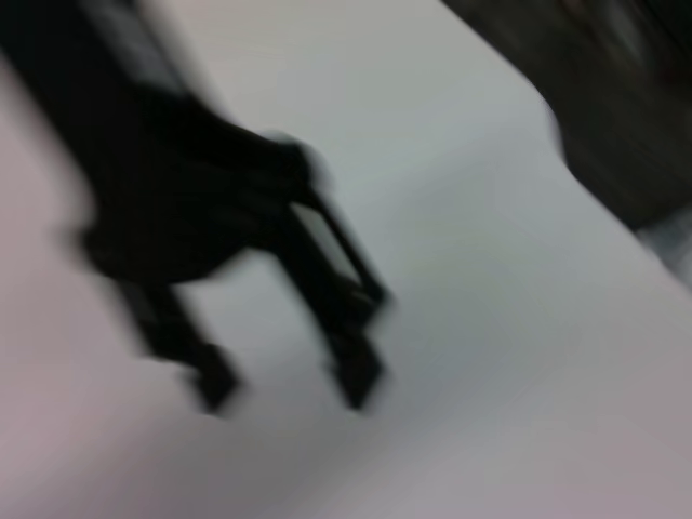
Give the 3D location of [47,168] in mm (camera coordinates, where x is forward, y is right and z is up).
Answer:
(467, -205, 68)

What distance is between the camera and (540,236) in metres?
0.37

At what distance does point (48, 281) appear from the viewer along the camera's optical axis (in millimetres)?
419

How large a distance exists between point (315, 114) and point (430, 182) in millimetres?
99

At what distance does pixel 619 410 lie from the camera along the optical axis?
32.0cm

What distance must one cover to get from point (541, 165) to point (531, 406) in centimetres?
14.8

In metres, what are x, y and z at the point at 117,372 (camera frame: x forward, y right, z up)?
(0.379, -0.126, -0.062)

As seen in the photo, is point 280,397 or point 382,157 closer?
point 280,397

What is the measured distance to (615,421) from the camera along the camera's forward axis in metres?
0.32

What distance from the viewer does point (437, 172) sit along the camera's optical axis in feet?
1.34

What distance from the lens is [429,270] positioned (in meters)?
0.38

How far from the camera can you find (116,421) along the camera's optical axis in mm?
364

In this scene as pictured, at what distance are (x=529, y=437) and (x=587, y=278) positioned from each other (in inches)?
3.69

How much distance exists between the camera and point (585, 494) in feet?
1.00

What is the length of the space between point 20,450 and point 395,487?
208mm

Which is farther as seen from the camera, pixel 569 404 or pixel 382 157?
pixel 382 157

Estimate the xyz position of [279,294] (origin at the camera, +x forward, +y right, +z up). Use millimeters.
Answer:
(385, -35, -18)

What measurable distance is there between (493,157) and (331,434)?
0.637 ft

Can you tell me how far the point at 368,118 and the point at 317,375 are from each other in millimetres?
180

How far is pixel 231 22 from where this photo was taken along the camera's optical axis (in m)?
0.51

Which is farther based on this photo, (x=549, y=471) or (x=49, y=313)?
(x=49, y=313)
